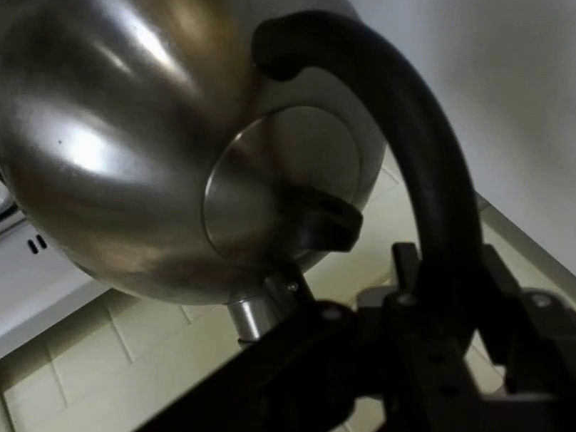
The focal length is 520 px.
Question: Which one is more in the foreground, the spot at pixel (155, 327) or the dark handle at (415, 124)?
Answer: the dark handle at (415, 124)

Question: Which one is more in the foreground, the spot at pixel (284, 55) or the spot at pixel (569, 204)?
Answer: the spot at pixel (284, 55)

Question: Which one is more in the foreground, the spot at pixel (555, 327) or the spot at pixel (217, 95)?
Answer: the spot at pixel (555, 327)

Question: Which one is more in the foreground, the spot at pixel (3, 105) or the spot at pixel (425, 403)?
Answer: the spot at pixel (425, 403)

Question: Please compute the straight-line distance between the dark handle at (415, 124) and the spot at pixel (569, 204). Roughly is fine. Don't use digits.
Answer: forty-three centimetres

